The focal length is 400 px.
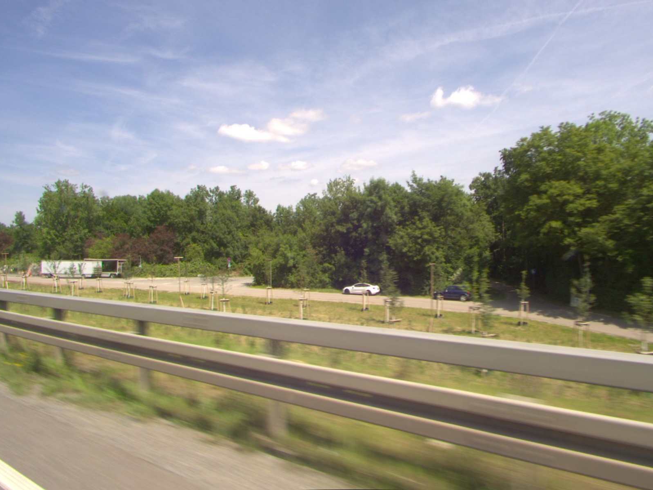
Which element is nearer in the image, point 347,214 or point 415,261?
point 415,261

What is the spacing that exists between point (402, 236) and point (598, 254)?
65.9ft

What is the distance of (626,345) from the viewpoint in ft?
84.5

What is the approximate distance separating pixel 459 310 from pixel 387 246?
15.8 metres

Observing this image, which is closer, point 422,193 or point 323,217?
point 422,193

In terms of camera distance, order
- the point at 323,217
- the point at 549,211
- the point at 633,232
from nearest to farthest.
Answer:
the point at 633,232
the point at 549,211
the point at 323,217

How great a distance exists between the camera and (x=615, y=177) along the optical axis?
111 feet

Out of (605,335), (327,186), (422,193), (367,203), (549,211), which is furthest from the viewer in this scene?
(327,186)

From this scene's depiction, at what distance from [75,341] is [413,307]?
3761 cm

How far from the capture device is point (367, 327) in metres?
28.6

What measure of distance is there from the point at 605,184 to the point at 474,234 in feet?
56.7

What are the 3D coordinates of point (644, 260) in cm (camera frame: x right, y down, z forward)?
(2535, 119, 3047)

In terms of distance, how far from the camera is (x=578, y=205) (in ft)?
108

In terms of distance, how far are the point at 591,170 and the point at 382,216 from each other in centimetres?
2282

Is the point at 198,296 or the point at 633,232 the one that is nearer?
the point at 633,232

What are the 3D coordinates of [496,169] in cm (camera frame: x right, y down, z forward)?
(3055, -1302, 7064)

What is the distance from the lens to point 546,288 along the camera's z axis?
49801 millimetres

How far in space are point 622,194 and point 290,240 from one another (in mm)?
41458

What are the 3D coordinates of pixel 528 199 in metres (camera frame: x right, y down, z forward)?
(21.79, -4.67, 42.09)

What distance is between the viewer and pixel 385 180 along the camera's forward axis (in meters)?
49.5

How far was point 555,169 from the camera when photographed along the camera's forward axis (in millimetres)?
36366

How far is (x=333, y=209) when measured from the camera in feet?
182

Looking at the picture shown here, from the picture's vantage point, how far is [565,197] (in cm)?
3329
